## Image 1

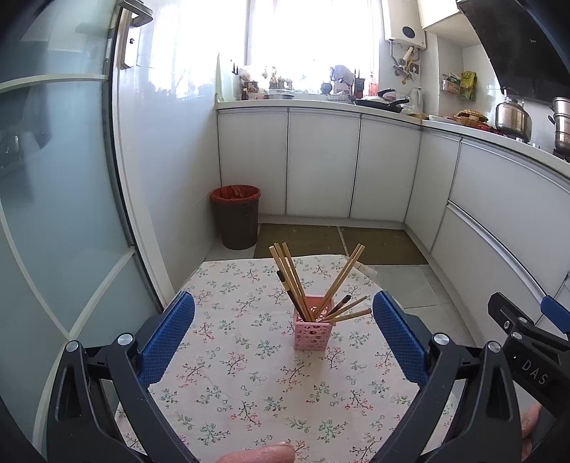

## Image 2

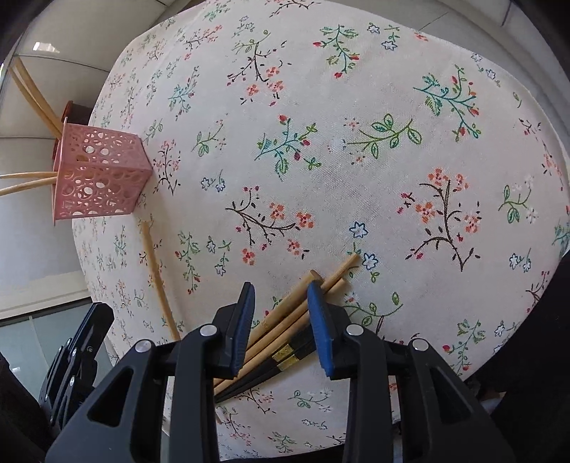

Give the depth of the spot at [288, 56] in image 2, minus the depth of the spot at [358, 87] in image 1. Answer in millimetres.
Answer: -1215mm
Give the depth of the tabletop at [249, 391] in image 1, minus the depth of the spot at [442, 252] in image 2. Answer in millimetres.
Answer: 224mm
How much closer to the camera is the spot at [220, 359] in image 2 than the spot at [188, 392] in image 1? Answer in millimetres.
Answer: 231mm
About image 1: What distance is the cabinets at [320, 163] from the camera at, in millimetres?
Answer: 1166mm
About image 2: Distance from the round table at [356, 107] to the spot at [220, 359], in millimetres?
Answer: 139mm
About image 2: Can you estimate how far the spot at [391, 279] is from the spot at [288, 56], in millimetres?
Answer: 160mm
